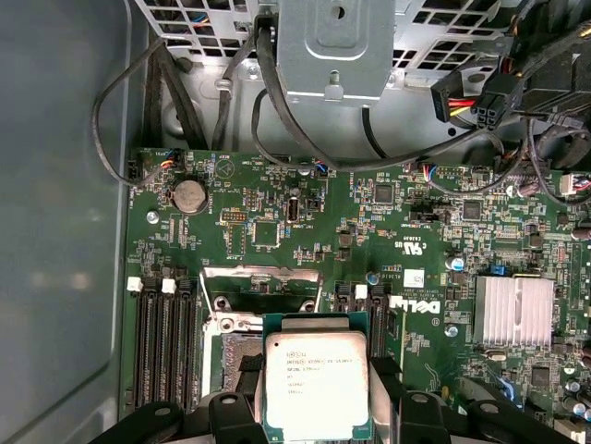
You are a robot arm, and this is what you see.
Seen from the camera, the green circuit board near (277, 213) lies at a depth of 23.2 cm.
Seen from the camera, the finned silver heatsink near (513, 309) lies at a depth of 22.2 cm.
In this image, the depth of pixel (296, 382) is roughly 13.6 cm.
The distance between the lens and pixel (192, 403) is 23.0 cm.
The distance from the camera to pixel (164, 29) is 20.6 cm.
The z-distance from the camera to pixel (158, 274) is 23.1 cm.
